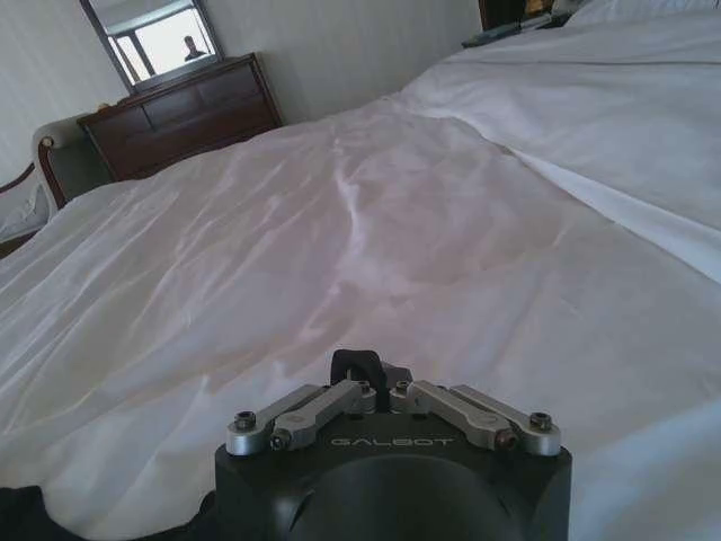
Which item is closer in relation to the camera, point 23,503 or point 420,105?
point 23,503

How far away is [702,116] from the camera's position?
383 millimetres

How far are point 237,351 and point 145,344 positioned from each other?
0.123 meters

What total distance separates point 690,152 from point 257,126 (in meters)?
2.687

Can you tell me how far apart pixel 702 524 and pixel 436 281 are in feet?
0.788

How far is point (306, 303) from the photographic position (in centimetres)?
44.1

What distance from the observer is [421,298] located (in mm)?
368

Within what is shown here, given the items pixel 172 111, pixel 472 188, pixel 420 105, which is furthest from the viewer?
pixel 172 111

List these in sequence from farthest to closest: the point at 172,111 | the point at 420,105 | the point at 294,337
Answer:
the point at 172,111, the point at 420,105, the point at 294,337

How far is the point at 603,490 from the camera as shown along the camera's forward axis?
201 millimetres

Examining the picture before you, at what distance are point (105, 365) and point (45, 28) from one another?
3321mm

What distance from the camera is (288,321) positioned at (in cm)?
42.2

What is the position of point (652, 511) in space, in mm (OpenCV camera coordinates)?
(127, 102, 188)

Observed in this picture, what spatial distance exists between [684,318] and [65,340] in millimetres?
590

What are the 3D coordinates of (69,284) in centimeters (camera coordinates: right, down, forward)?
(-45.0, 1.6, 68.6)

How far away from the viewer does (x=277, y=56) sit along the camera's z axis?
301.5 cm

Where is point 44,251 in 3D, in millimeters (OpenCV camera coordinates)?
(-686, -49, 962)

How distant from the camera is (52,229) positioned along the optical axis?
1109 millimetres

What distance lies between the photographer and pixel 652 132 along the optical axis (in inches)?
15.85

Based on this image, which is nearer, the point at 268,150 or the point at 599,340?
the point at 599,340

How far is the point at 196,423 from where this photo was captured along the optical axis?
12.71 inches

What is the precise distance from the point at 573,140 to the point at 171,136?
2.718 m

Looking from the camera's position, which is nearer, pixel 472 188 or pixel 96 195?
pixel 472 188
